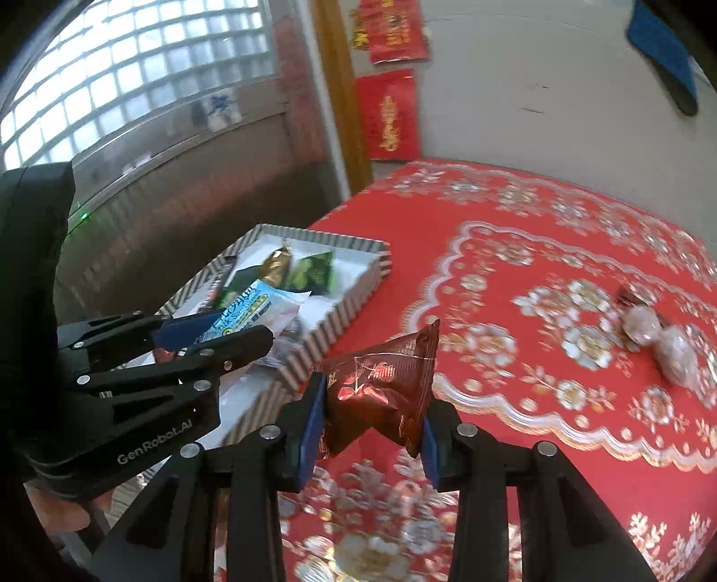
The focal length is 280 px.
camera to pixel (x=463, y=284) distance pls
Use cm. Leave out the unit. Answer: 28.3
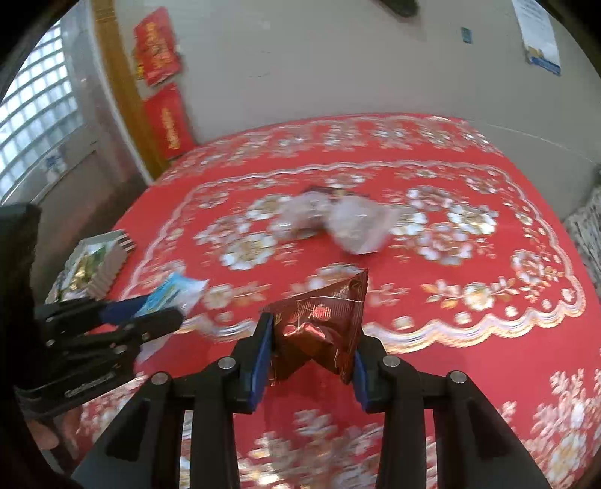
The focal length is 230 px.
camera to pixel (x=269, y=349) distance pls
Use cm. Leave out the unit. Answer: 9.4
